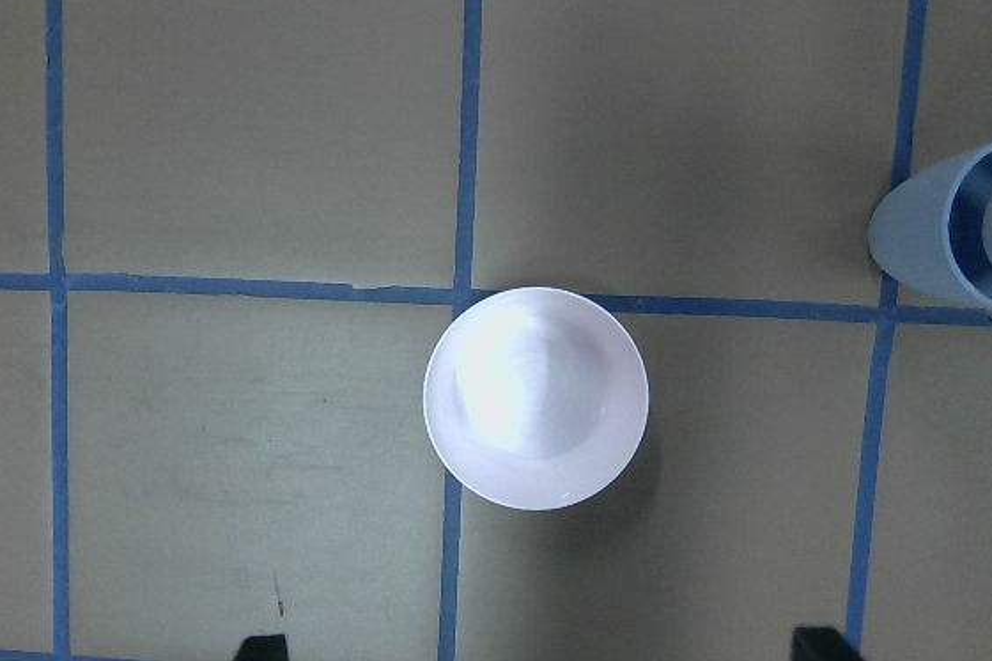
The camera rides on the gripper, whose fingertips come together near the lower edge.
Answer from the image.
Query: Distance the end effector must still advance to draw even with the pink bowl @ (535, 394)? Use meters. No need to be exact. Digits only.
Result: 0.31
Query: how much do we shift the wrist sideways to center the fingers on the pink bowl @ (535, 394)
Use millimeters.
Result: right by 25
